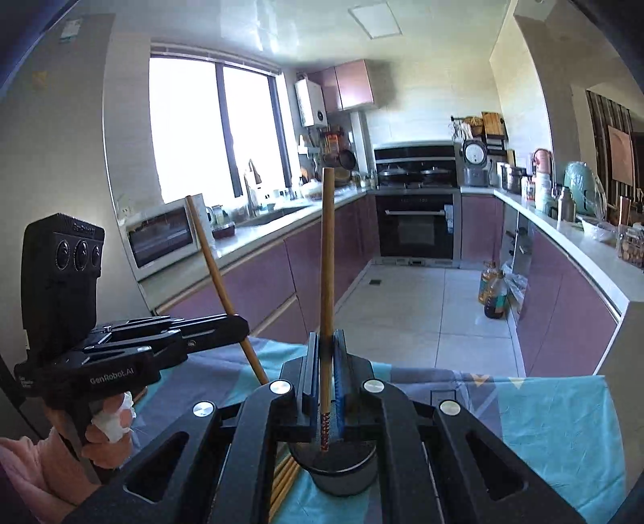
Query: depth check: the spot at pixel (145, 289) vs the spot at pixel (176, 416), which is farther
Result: The spot at pixel (145, 289)
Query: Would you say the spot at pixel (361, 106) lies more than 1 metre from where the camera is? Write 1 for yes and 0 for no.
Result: 1
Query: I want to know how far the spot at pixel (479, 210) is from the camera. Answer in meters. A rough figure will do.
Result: Roughly 1.8 metres
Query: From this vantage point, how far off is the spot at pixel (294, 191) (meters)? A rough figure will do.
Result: Roughly 2.2 metres
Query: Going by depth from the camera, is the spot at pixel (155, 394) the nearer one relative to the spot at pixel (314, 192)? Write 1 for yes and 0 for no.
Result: 1
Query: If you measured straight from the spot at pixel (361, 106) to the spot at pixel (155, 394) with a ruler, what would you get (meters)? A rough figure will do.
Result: Roughly 2.8 metres
